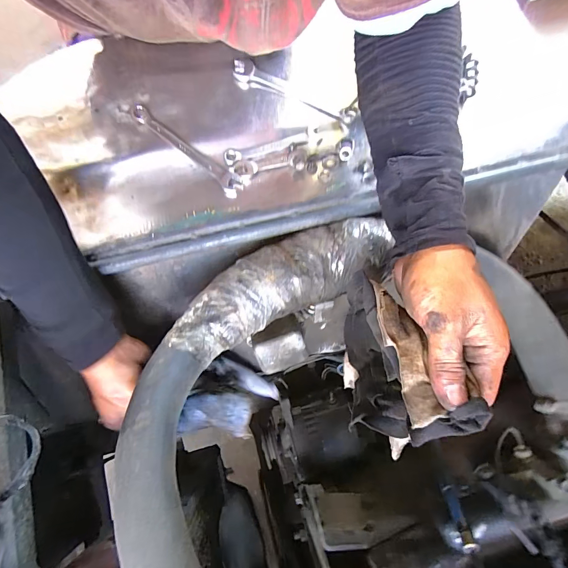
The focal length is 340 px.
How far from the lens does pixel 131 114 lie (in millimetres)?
411

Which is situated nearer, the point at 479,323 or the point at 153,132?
the point at 479,323

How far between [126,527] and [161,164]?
358 millimetres

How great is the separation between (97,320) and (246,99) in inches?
12.49

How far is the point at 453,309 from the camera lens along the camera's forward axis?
0.227 metres

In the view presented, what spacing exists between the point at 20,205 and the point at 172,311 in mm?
211

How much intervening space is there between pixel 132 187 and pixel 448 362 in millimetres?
375

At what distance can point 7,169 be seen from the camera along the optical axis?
26.4cm

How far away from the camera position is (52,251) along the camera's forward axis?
297 mm

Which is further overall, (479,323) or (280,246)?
(280,246)

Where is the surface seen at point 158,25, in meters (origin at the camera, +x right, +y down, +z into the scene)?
(-0.120, -0.247, 0.322)

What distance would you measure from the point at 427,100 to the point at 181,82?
0.995ft

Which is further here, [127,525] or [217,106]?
[217,106]

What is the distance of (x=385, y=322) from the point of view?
0.264 metres

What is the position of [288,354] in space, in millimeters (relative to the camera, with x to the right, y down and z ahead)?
(6, 89, 425)

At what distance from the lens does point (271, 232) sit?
38.3cm

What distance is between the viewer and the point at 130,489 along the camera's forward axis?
25.8cm

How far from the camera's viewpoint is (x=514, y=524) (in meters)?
0.331

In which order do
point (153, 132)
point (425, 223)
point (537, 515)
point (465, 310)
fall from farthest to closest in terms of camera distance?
point (153, 132), point (537, 515), point (425, 223), point (465, 310)

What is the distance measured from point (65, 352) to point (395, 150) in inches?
13.99

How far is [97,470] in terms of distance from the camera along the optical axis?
0.585 meters

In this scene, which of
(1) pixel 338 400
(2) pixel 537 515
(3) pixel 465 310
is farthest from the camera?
(1) pixel 338 400

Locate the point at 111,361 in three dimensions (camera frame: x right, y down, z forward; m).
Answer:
(-0.174, 0.078, 0.341)
